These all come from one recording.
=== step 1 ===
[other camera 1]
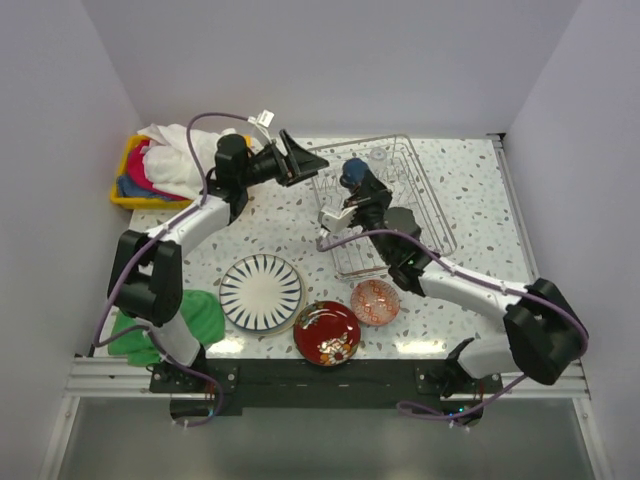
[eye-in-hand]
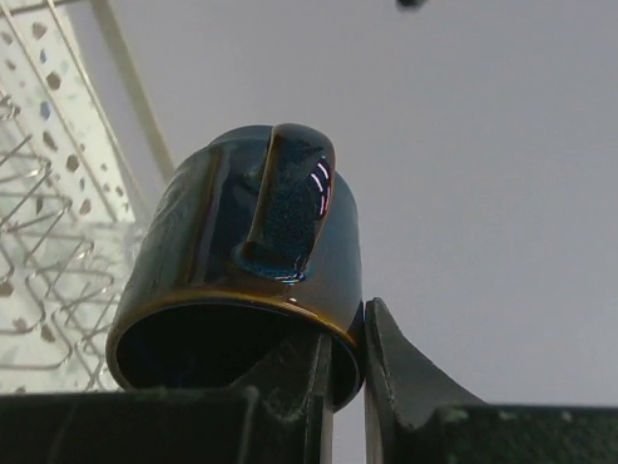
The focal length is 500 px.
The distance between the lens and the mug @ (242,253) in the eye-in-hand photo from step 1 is 11.1 centimetres.
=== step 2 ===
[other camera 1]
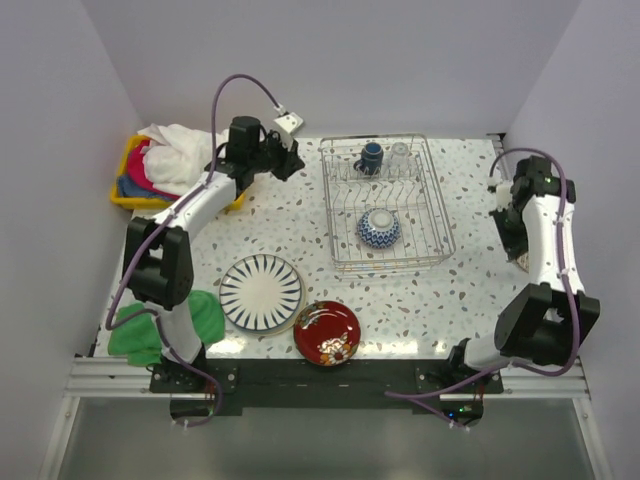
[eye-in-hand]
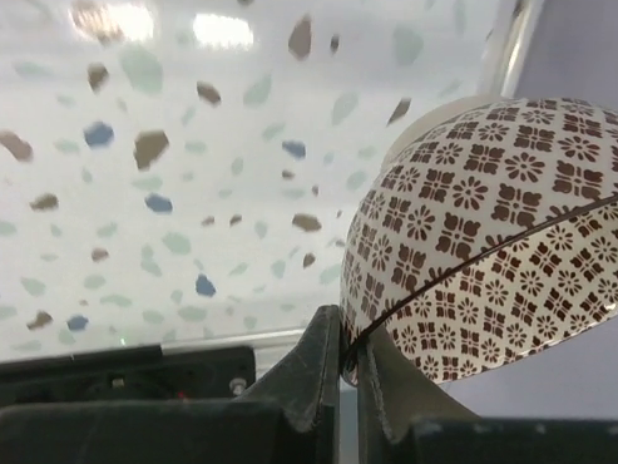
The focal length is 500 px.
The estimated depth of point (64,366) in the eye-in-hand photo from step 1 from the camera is 42.0 centimetres.
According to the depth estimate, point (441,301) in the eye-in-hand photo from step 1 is 58.6 centimetres from the camera.
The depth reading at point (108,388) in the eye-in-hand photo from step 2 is 36.5 centimetres.
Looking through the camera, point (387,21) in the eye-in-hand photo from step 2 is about 26.0 centimetres away.
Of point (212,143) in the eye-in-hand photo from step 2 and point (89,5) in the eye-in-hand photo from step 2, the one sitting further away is point (212,143) in the eye-in-hand photo from step 2.
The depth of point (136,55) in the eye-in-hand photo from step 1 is 52.0 centimetres.
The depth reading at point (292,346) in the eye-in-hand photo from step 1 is 10.4 centimetres.
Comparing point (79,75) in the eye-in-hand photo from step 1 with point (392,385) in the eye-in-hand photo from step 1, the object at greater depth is point (79,75) in the eye-in-hand photo from step 1.
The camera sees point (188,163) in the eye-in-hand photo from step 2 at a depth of 29.0 centimetres.
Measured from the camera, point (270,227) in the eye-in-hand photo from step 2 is 32.9 centimetres away.
